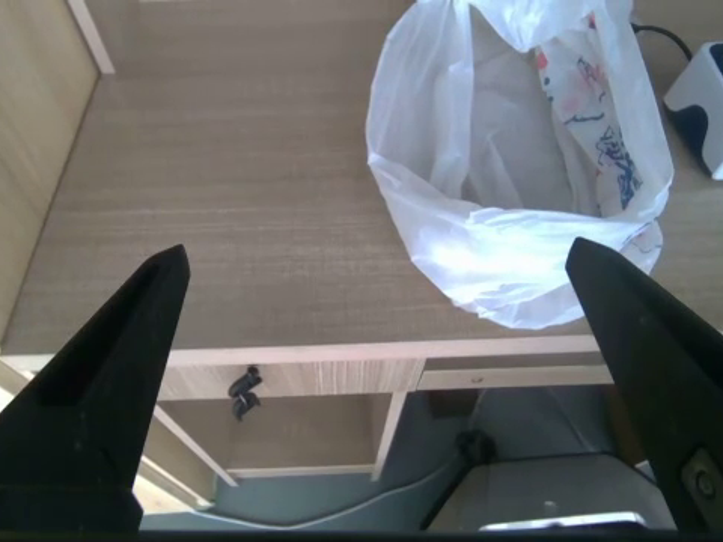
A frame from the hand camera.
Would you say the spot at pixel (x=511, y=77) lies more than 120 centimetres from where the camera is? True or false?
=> false
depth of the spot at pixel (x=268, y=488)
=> 93.9 centimetres
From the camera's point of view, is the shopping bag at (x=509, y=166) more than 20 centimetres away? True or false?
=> true
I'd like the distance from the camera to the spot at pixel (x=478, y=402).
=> 104.3 centimetres
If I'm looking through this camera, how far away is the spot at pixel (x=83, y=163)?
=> 43.3 centimetres
